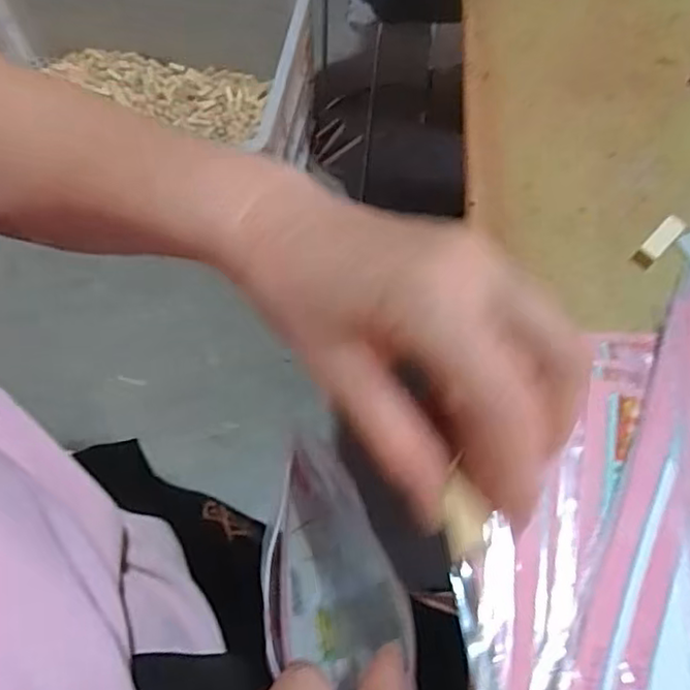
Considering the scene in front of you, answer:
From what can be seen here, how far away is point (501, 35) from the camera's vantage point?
1.289ft

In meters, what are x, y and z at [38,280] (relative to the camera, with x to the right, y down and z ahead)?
(-0.550, -0.116, 1.186)

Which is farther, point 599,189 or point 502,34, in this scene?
point 502,34

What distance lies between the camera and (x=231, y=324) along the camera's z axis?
3.585ft

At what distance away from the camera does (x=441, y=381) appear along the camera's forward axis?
7.32 inches

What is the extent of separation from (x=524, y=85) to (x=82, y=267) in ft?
3.312

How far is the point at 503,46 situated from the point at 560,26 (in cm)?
4.4

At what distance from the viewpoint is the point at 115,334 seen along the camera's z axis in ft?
3.670

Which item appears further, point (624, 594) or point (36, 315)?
point (36, 315)

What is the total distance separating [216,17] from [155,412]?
0.725m

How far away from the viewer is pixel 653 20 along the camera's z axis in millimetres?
412

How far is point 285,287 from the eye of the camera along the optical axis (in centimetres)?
21.8

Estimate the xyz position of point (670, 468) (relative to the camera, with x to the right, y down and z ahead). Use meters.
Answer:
(0.143, 0.054, 0.280)

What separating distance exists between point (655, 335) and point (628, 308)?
1.9cm

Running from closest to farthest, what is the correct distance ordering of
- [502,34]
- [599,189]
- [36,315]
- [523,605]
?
1. [523,605]
2. [599,189]
3. [502,34]
4. [36,315]

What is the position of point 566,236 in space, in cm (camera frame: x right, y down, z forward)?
(11.8, -5.8, 34.1)

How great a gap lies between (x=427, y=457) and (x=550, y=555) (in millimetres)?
95

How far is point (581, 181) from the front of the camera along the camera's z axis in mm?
355

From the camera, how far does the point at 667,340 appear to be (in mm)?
311

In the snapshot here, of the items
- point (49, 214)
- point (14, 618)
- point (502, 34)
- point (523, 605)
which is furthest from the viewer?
point (502, 34)

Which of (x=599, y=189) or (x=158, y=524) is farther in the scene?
(x=158, y=524)

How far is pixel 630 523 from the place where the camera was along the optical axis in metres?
0.271

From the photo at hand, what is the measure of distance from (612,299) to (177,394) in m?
0.851
